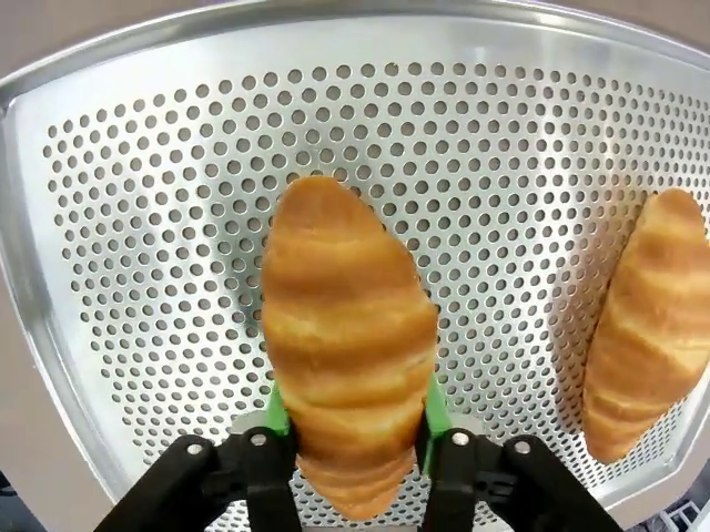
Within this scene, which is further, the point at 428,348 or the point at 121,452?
the point at 121,452

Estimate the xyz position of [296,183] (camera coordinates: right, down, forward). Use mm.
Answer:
(-17, -26, 110)

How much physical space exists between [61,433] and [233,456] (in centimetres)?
14.8

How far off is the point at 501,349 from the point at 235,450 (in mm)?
120

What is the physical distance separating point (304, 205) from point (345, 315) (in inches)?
1.24

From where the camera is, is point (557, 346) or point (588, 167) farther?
point (557, 346)

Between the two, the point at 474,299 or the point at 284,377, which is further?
the point at 474,299

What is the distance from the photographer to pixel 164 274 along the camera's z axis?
0.141 m

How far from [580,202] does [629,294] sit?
0.045 meters

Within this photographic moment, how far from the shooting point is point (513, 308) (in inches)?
6.37

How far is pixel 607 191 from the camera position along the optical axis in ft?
0.489

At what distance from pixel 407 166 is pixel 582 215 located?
0.080 m

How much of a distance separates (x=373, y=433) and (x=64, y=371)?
0.477 feet

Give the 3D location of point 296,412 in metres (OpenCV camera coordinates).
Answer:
(-0.018, 0.041, 0.114)

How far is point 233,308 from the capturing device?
14.9 cm

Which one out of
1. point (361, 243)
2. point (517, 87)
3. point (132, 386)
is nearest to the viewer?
point (361, 243)

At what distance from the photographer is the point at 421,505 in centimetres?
20.0

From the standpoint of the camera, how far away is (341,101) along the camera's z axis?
0.417 ft

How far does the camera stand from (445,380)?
172 mm

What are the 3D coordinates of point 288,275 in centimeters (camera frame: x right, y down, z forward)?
(-1.8, 0.0, 10.6)

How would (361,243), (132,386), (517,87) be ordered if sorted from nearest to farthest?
(361,243) → (517,87) → (132,386)

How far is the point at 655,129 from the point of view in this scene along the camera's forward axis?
14.0 centimetres

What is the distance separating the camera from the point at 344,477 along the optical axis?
0.392 ft
